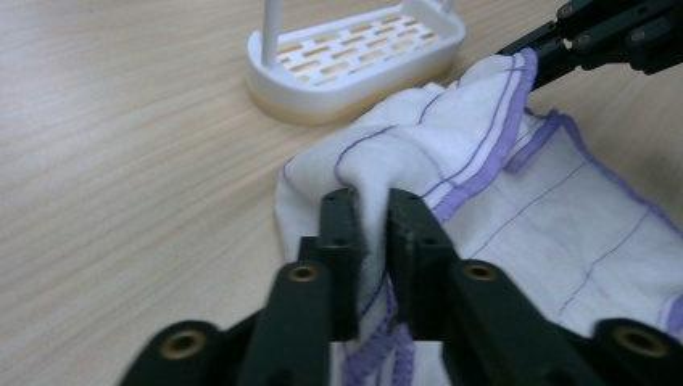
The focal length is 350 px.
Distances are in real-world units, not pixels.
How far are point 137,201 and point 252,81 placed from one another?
8.6cm

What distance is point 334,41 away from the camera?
9.06 inches

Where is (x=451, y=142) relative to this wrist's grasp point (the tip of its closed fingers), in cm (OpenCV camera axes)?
(3.6, -2.9, 3.1)

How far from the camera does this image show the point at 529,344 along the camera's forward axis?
50mm

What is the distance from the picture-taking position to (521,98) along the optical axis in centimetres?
16.3

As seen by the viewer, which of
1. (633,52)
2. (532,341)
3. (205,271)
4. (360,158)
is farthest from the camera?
(633,52)

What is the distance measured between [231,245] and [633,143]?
0.289 m

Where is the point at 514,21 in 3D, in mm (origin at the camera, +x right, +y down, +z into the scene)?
(167, -166, 336)

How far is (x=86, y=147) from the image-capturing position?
0.524ft

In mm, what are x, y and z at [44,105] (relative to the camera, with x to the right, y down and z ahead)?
(-144, -43, 168)

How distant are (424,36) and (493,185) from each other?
13.3cm

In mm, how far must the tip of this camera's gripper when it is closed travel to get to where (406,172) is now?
19

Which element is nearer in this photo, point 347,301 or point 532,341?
point 532,341

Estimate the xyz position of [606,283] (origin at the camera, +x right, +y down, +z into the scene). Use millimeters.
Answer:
(130, 45, 170)

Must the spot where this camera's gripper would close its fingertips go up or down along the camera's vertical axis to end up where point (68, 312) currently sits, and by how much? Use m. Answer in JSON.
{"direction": "down", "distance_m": 0.034}

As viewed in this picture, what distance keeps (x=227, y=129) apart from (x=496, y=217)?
5.82 inches

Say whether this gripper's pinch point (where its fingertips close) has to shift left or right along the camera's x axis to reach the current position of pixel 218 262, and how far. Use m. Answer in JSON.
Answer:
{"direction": "left", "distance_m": 0.060}

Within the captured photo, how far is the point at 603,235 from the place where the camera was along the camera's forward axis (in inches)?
7.41

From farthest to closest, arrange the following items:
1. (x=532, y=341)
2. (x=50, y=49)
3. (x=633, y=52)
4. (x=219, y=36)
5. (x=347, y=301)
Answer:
1. (x=219, y=36)
2. (x=50, y=49)
3. (x=633, y=52)
4. (x=347, y=301)
5. (x=532, y=341)

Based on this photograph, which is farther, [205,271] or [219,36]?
[219,36]

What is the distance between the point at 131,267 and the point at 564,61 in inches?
9.00

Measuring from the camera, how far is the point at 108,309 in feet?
0.406

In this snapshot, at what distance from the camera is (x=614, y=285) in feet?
0.558

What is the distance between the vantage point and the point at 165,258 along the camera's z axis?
0.453 feet

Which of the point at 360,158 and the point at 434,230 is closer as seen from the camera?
the point at 434,230

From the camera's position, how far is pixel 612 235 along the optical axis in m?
0.190

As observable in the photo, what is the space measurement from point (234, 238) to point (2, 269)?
0.080 m
